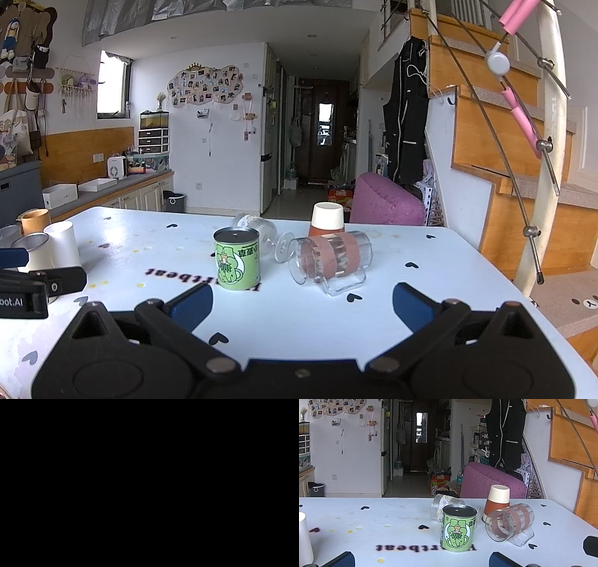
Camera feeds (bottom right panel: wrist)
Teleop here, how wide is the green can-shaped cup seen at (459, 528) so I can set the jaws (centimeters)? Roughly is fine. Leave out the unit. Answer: 7
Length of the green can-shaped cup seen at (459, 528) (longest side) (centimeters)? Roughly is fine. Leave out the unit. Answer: 10
